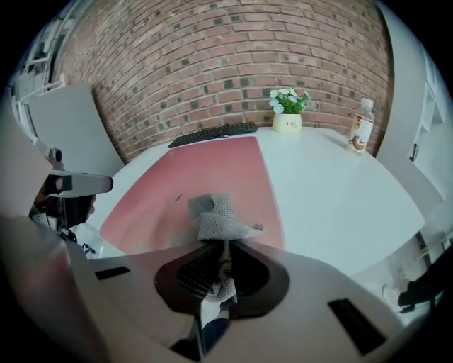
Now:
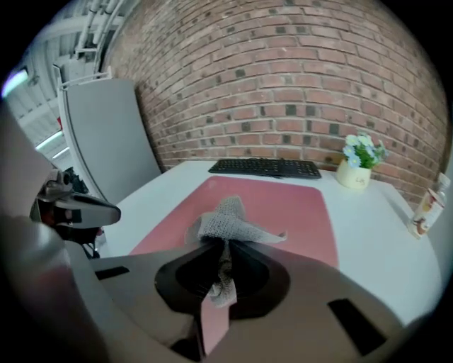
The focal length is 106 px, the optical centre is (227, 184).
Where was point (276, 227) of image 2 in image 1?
[218, 158]
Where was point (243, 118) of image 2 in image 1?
[191, 98]
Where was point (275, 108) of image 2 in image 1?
[216, 85]
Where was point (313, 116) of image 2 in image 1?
[247, 86]
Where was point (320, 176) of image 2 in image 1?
[256, 128]
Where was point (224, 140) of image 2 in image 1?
[178, 119]
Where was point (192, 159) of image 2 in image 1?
[153, 145]
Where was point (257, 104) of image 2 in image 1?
[201, 85]
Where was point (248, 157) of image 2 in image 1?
[200, 129]
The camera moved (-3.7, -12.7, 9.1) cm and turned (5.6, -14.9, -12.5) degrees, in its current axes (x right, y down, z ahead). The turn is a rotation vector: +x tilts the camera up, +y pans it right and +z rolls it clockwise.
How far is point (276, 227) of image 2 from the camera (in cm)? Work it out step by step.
In image 1: (218, 158)
Lens distortion: too large to triangulate
Depth ≈ 19.9 cm
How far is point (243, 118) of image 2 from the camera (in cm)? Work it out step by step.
In image 1: (191, 98)
Lens distortion: too large to triangulate
Depth ≈ 42.4 cm
